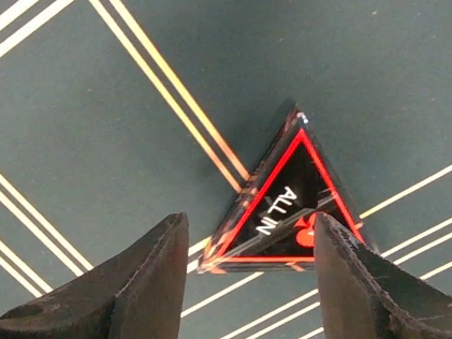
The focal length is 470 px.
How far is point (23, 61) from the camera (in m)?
0.14
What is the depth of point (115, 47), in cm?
14.3
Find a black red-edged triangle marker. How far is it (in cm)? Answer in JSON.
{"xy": [263, 241], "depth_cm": 16.8}
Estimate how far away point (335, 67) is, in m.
0.15
